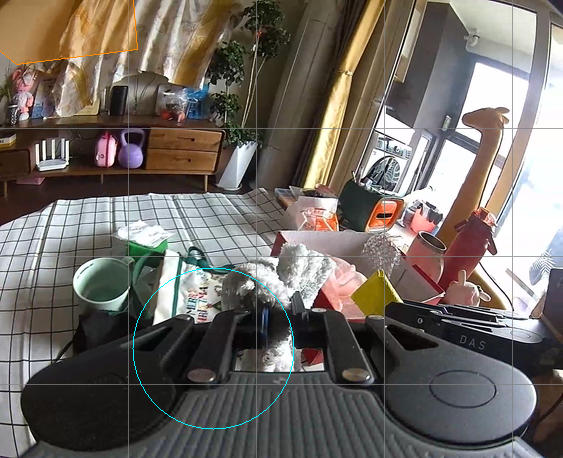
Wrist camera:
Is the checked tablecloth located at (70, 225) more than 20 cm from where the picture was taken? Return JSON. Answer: {"value": true}
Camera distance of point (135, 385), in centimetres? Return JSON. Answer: {"value_cm": 5.0}
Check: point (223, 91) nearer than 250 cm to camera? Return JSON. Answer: {"value": true}
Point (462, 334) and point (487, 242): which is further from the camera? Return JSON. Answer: {"value": "point (487, 242)"}
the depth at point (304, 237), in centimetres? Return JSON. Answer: {"value_cm": 49.0}
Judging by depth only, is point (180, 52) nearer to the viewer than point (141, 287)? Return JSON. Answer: {"value": false}
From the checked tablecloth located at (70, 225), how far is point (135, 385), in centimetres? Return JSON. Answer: {"value_cm": 57.7}
